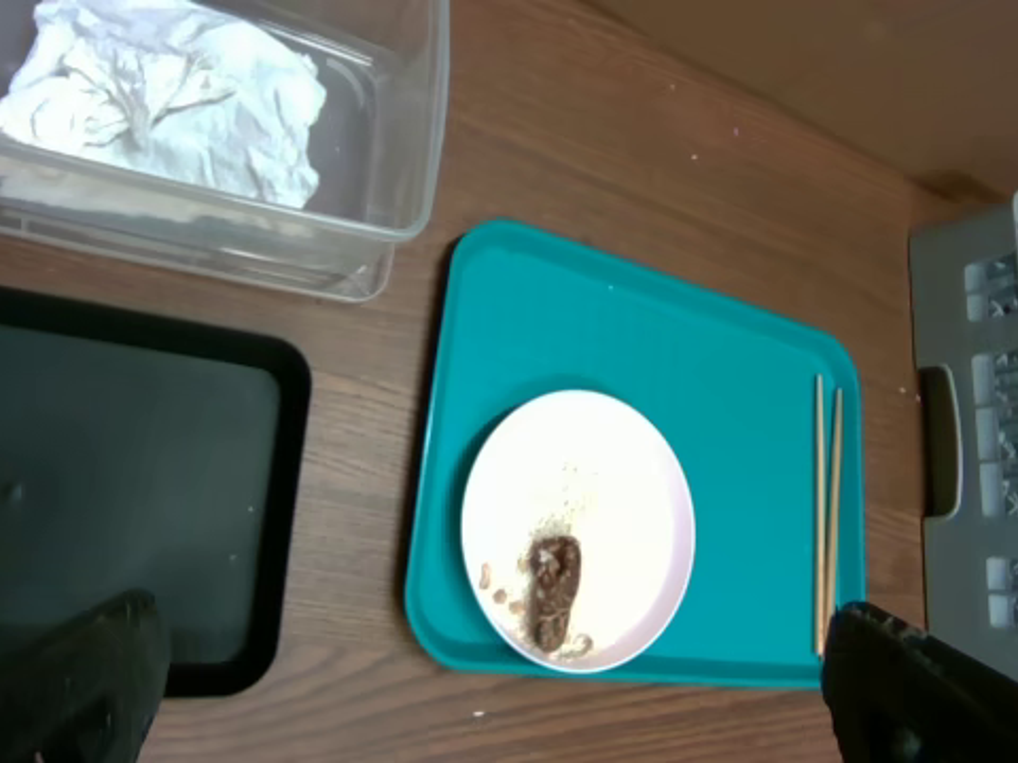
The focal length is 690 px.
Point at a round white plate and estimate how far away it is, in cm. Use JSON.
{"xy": [577, 473], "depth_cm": 48.2}
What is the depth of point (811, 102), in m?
0.672
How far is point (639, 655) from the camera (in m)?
0.485
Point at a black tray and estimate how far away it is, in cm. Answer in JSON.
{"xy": [60, 437], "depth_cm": 35.6}
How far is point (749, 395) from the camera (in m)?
0.585
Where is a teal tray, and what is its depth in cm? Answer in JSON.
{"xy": [565, 318], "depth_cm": 51.3}
